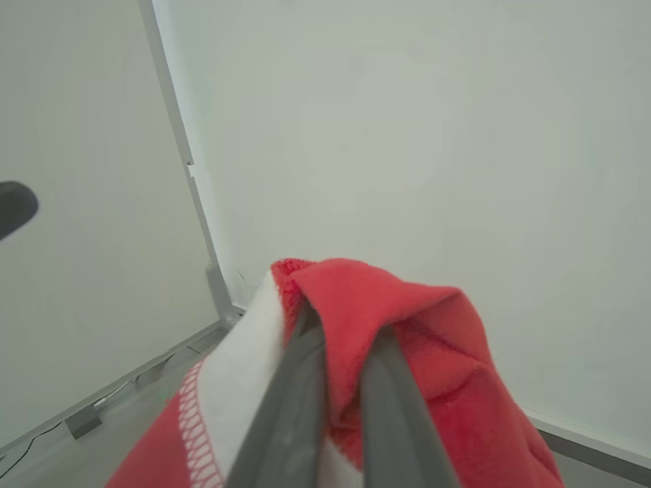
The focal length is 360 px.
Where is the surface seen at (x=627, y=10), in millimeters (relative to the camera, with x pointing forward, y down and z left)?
(349, -243, -313)

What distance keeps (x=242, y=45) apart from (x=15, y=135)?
1.376ft

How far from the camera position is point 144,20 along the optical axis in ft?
2.412

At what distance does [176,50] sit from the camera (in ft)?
2.621

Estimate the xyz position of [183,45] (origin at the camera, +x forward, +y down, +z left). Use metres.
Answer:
(0.865, -0.447, 0.314)

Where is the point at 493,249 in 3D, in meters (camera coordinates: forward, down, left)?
(0.540, 0.004, -0.261)

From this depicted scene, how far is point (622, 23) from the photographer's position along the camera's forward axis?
35.6cm

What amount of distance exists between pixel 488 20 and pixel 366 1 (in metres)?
0.187

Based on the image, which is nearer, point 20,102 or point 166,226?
point 20,102

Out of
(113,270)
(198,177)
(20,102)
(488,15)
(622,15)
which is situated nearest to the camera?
(622,15)

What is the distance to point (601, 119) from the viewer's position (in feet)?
1.298

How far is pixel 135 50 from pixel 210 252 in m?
0.444

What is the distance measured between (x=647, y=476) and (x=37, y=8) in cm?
120.1

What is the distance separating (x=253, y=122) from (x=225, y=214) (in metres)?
0.294

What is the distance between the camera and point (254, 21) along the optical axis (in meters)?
0.700

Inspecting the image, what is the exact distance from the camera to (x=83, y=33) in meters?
0.663

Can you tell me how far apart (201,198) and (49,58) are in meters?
0.423

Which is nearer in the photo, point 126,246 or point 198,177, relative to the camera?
point 126,246

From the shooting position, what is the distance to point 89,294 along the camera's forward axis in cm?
73.4

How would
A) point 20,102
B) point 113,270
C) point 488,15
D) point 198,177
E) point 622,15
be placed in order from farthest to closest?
point 198,177 > point 113,270 > point 20,102 > point 488,15 > point 622,15

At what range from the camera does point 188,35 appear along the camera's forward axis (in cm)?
84.8

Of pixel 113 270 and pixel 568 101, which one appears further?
pixel 113 270

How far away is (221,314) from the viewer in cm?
99.2
